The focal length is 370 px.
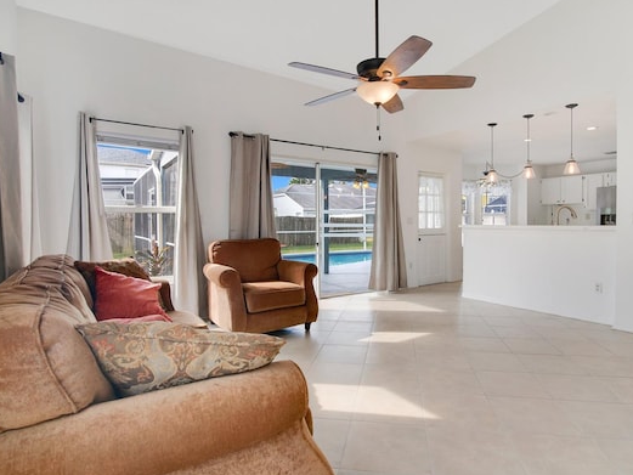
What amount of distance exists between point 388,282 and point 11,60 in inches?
188

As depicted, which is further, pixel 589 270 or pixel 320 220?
pixel 320 220

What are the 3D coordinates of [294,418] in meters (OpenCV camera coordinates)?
(-0.06, 0.53, 1.09)

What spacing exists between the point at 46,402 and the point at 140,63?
389 cm

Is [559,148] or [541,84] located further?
[559,148]

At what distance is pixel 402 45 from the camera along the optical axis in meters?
2.04

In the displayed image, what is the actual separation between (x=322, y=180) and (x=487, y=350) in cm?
323

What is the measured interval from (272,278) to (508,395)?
262cm

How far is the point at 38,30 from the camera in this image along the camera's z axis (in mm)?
3428

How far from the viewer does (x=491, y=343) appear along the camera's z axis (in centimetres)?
331

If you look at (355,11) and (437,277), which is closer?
(355,11)

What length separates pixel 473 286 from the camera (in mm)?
5213

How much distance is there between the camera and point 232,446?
100cm

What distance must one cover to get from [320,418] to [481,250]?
3.89 m

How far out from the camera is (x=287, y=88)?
4840mm

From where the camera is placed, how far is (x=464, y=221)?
8089 millimetres

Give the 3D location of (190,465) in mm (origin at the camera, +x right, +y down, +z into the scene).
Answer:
(-319, 580, 974)

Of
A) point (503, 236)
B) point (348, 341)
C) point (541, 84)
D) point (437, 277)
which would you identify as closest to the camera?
point (348, 341)

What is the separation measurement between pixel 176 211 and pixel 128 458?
341cm

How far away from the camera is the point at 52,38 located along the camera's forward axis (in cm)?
349

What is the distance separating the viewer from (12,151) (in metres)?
2.07

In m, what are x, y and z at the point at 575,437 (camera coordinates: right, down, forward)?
(1.33, 1.03, 1.84)

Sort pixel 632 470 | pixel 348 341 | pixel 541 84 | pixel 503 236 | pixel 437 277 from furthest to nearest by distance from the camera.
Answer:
pixel 437 277
pixel 503 236
pixel 541 84
pixel 348 341
pixel 632 470
